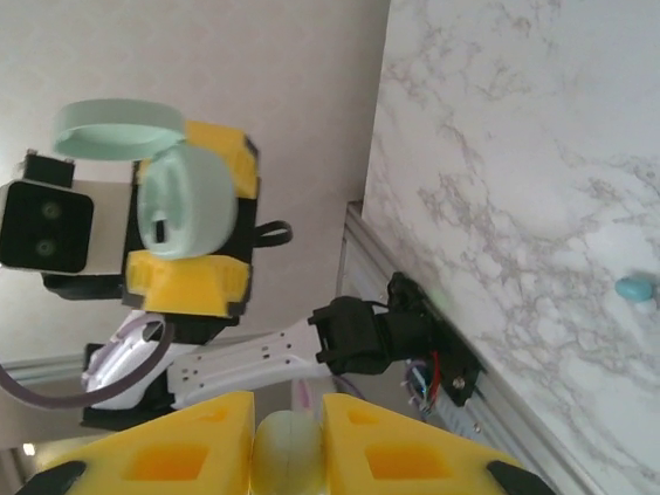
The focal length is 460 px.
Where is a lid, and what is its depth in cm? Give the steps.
Location: (107, 128)
Edge pixels: (55, 129), (184, 129)
Size in the image = 184 − 55 = 129 px
Physical size ≈ 4.0 cm
Depth = focal length × physical size / size in the image = 460 × 4.0 / 129 = 14.3 cm
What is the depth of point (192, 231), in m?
0.15
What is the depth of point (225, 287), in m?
0.19
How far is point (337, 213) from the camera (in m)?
0.85
